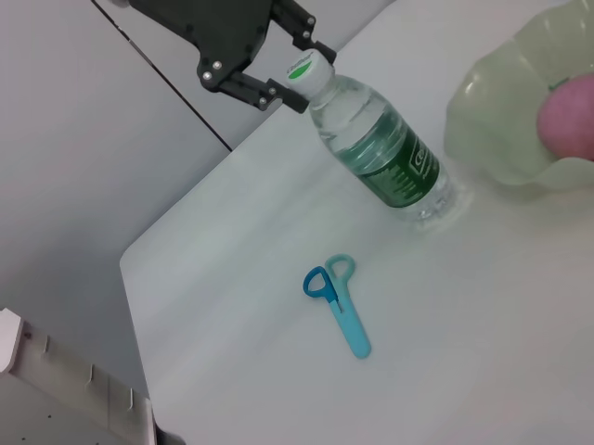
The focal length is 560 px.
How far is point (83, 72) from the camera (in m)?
0.754
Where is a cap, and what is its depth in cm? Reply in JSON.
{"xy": [310, 73], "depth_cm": 38.8}
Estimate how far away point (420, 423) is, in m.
0.363
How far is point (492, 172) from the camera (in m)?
0.425
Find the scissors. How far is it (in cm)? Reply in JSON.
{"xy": [335, 291], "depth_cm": 48.8}
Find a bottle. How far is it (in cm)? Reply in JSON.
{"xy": [359, 125], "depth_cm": 40.2}
